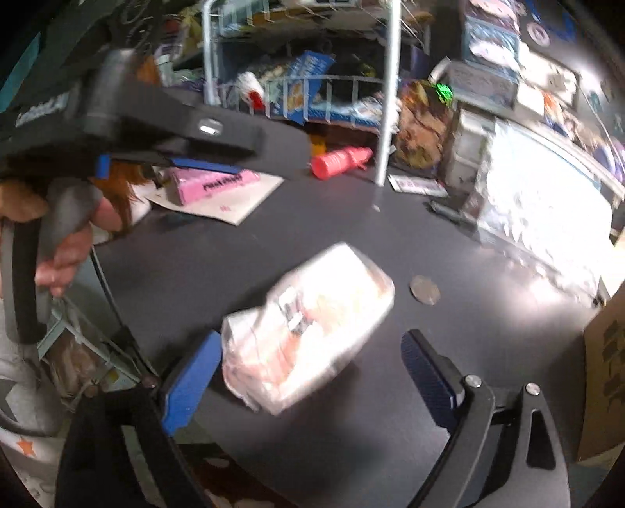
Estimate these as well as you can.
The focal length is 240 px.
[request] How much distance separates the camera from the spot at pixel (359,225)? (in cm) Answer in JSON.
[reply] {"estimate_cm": 24.2}
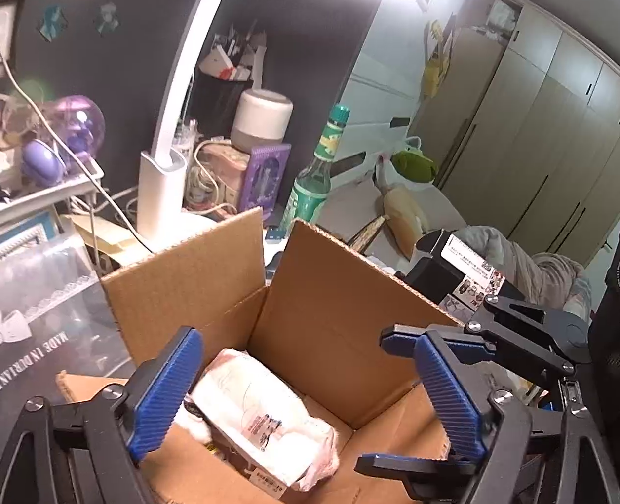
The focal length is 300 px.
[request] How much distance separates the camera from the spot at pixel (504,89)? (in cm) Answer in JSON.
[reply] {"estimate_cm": 186.6}
